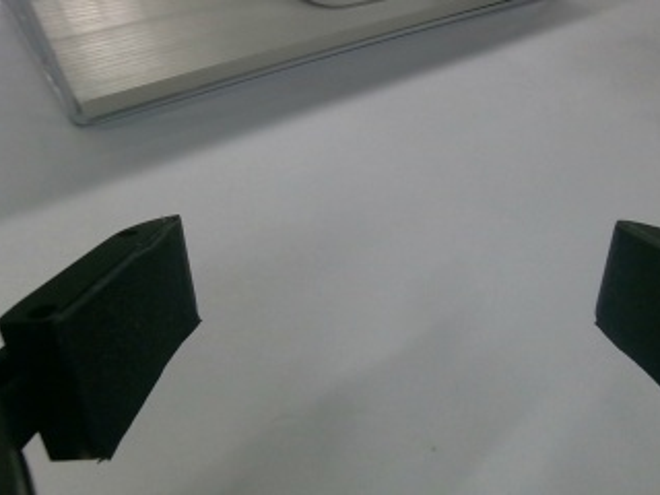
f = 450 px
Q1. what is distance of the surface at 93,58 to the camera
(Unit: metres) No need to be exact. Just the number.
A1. 0.25

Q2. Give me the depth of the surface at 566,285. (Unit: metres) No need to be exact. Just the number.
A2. 0.18

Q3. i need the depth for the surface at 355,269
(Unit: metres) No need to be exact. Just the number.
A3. 0.18

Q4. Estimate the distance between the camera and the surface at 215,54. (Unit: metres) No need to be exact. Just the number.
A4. 0.25

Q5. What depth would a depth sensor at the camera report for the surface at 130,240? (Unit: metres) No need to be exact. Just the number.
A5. 0.08

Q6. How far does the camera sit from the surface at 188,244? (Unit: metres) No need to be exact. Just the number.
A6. 0.19

